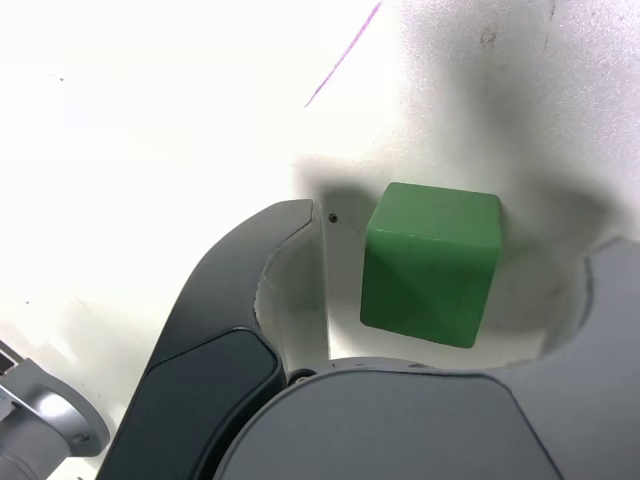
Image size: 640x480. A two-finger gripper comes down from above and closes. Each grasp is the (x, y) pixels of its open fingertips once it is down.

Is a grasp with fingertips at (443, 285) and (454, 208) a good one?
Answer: No

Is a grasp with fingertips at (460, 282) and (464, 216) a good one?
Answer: No

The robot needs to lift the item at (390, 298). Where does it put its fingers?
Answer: [[353, 231], [516, 259]]

